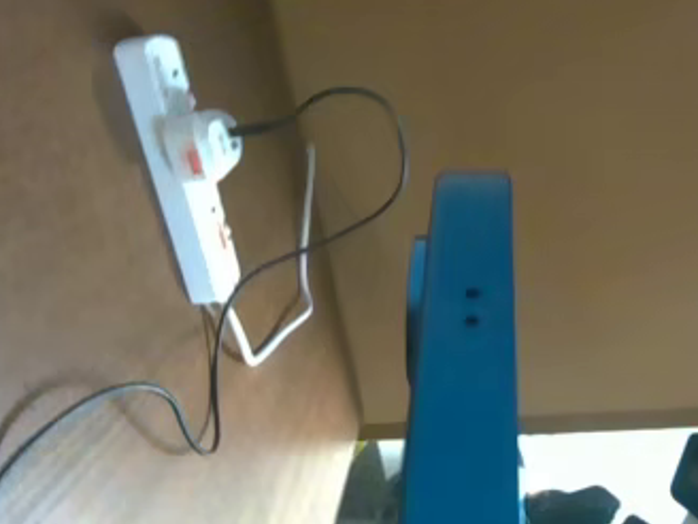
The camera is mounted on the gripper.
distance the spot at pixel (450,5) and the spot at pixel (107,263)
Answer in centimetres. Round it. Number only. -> 55
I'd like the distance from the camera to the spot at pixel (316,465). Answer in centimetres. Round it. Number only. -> 84
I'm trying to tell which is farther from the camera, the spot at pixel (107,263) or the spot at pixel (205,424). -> spot at pixel (205,424)
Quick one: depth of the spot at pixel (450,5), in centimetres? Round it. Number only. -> 84
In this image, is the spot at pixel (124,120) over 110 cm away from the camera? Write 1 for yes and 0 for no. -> 0
